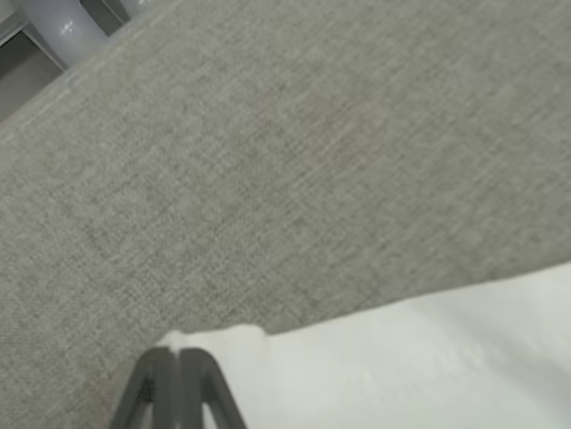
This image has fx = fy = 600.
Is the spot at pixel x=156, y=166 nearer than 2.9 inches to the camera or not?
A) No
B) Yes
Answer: A) No
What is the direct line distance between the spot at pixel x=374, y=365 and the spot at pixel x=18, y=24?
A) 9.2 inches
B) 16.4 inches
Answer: B) 16.4 inches
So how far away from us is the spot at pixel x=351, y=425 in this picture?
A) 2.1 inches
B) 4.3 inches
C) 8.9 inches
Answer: B) 4.3 inches
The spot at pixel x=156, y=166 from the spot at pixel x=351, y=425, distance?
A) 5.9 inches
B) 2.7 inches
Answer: B) 2.7 inches
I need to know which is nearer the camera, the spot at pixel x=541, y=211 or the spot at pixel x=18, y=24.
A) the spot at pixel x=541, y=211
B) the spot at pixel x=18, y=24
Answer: A) the spot at pixel x=541, y=211
